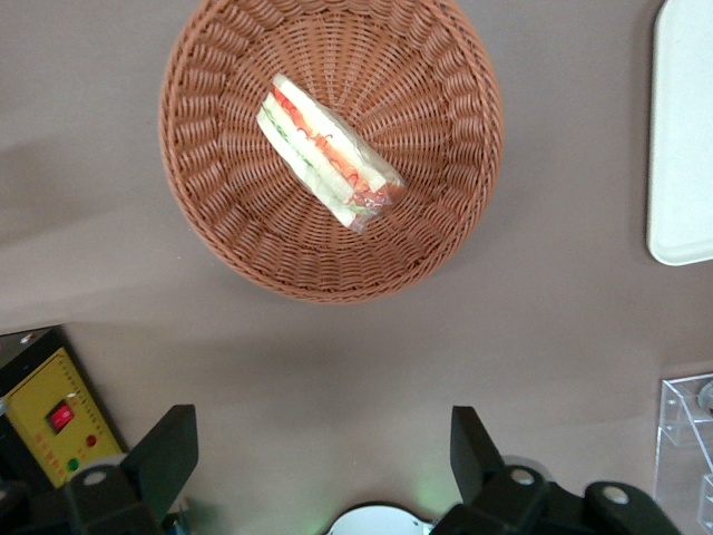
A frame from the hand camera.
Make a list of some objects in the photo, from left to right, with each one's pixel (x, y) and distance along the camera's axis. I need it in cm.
1. yellow black control box: [52, 425]; 47.3 cm
2. wrapped sandwich: [354, 182]; 31.4 cm
3. brown wicker basket: [414, 78]; 38.5 cm
4. white plastic tray: [681, 167]; 42.5 cm
5. clear acrylic box: [683, 488]; 60.0 cm

